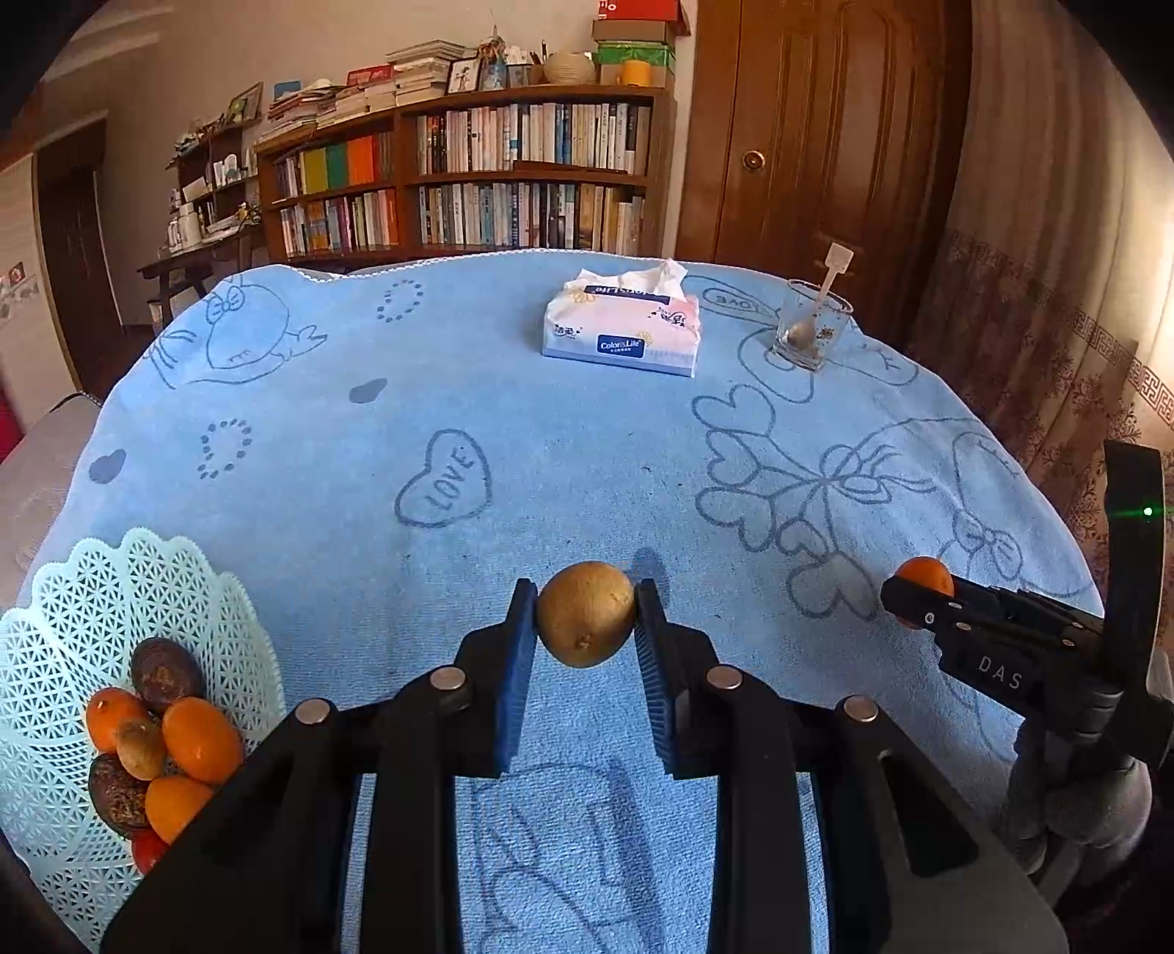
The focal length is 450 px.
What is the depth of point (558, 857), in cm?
12.4
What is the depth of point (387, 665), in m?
0.177
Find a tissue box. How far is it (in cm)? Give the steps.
Location: (593, 323)
Opposite edges: (545, 315), (700, 337)
Span in pixels = √((700 - 545)² + (337 - 315)²) = 157 px
Real span ≈ 12.6 cm
Depth = focal length × real span / span in pixels = 450 × 12.6 / 157 = 36.1 cm
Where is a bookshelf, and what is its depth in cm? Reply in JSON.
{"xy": [413, 190], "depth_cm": 120.0}
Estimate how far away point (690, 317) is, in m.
0.349
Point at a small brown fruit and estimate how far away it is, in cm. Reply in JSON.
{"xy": [588, 601], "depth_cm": 10.8}
